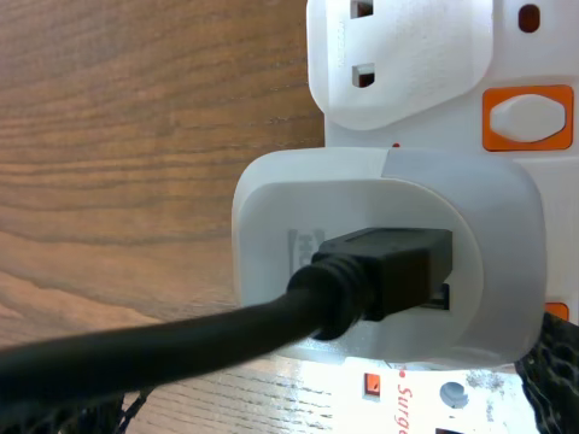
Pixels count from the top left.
viewer distance to the surface at <77, 99>:
7.7 inches
the surface at <82, 165> depth estimate:
7.8 inches
the surface at <541, 35> depth estimate:
3.6 inches
the surface at <30, 273> camera range:
8.8 inches
straight-line distance the surface at <30, 273> to the surface at <445, 70>:
9.2 inches
